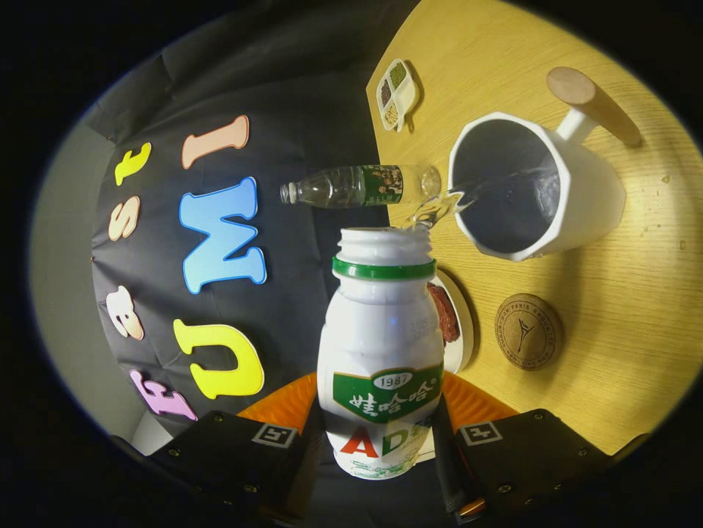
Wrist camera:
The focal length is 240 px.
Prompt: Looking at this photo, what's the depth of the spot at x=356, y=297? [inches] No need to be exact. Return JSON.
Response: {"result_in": 3}

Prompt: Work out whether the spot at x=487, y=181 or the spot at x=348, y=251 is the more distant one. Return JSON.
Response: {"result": "spot at x=487, y=181"}

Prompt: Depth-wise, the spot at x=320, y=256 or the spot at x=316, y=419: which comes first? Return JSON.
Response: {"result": "spot at x=316, y=419"}

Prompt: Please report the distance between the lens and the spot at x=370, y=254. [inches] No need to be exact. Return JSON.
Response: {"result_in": 3}

